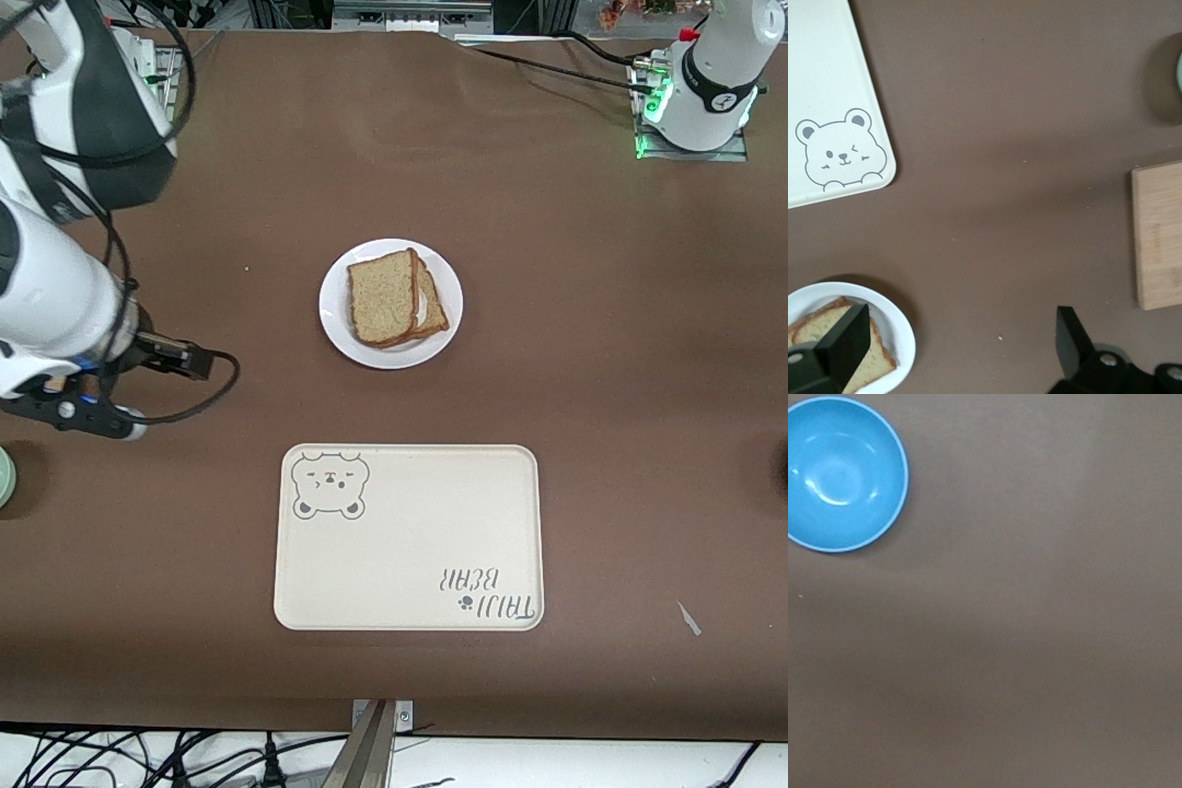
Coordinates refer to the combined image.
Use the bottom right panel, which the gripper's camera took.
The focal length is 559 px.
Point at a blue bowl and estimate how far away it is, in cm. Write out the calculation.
Position in the image: (832, 473)
Edges: (832, 397), (832, 552)
Span in the image = 552 - 397 = 155 px
Real span: about 13.7 cm
Distance = focal length * real span / span in the image = 559 * 13.7 / 155 = 49.4 cm
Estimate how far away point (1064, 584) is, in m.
0.565
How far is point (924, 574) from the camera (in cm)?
56.2
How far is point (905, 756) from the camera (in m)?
0.598
